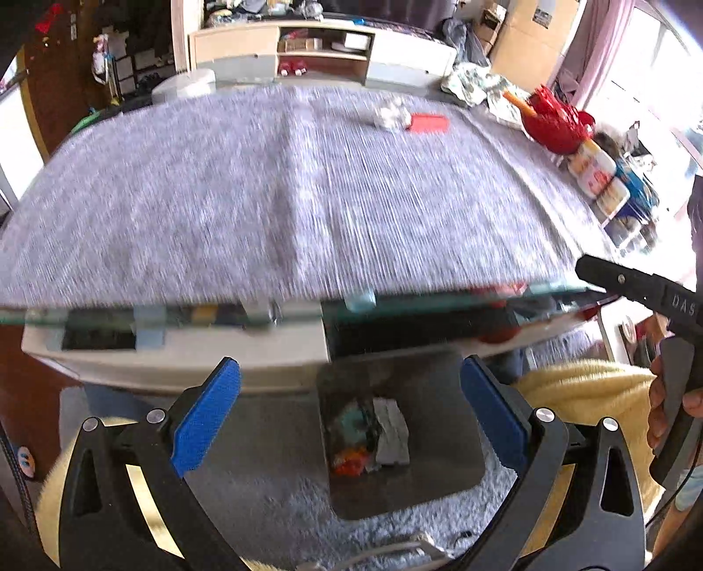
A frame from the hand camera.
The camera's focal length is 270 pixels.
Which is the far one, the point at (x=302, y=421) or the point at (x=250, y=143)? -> The point at (x=302, y=421)
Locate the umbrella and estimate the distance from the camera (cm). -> Not in this picture
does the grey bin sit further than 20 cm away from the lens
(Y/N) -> Y
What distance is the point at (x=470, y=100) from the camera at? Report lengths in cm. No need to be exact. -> 119 cm
